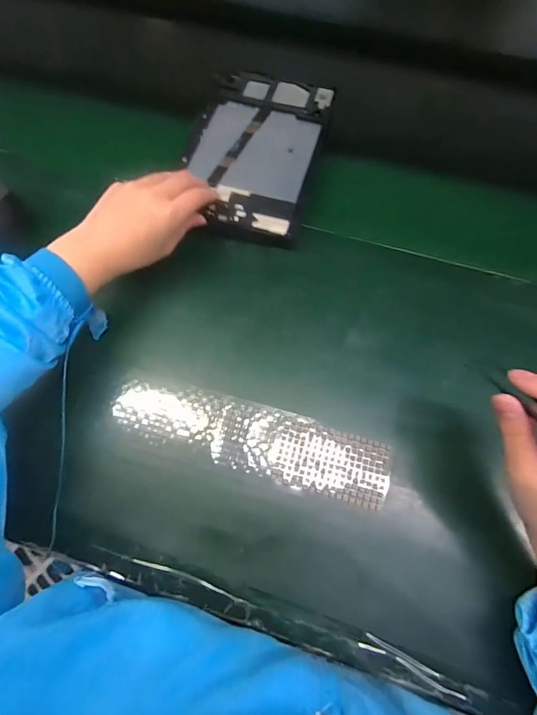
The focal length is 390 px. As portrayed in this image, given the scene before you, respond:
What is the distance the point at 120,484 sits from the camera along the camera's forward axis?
0.348 m

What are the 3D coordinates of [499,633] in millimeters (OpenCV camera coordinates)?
(185, 221, 310)

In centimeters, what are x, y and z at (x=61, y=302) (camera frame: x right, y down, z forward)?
(-17.3, -4.6, 32.5)

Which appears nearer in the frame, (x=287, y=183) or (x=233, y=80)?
(x=287, y=183)

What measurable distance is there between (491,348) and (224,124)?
0.401 m

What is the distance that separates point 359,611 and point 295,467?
0.124 m

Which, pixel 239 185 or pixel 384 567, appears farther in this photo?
pixel 239 185

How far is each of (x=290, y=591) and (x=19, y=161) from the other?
575mm

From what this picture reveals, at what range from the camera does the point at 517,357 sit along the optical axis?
0.389 m

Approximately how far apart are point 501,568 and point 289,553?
7.03 inches

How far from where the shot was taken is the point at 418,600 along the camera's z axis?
0.324 meters

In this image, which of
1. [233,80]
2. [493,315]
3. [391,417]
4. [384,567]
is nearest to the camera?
[384,567]

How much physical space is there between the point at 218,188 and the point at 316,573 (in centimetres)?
39.4

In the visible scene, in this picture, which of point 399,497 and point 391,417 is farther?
point 391,417

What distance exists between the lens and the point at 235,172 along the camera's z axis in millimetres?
442

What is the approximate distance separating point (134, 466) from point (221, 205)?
0.280 metres

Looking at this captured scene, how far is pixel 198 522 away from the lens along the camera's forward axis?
33.9cm

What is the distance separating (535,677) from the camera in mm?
271

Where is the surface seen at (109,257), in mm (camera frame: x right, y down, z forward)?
(-142, -89, 346)

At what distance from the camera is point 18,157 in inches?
19.32

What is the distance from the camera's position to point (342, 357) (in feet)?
1.313

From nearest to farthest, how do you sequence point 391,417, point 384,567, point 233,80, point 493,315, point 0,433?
point 0,433, point 384,567, point 391,417, point 493,315, point 233,80

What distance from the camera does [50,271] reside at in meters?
0.322
